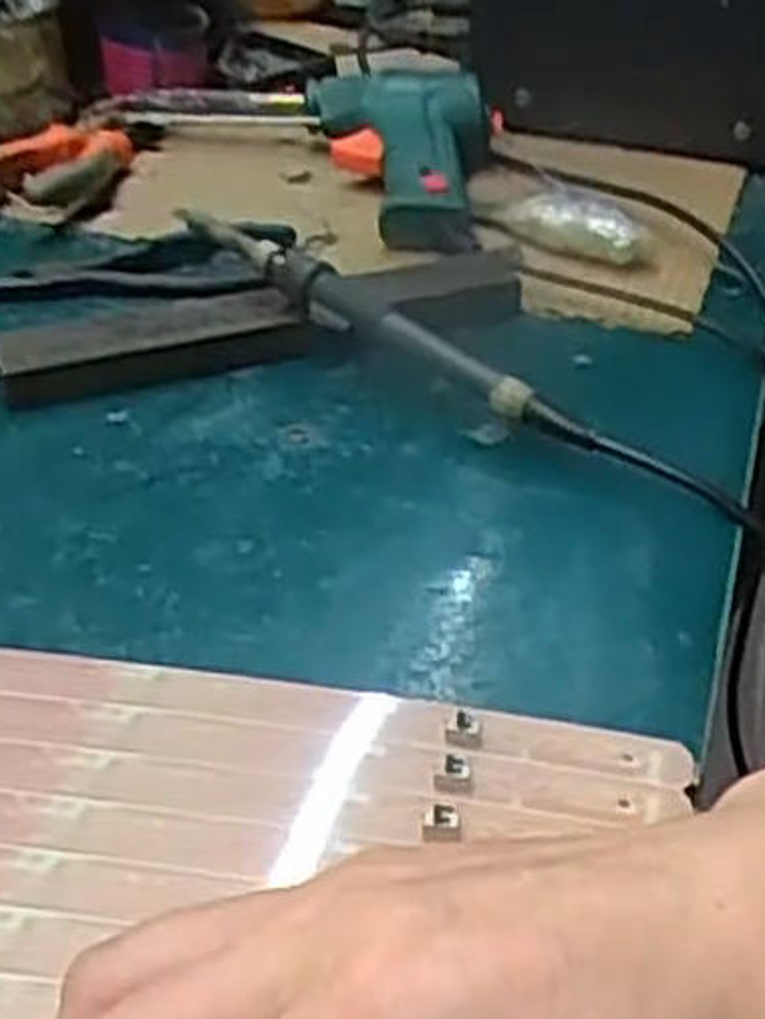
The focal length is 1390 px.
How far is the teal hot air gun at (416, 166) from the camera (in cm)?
67.0
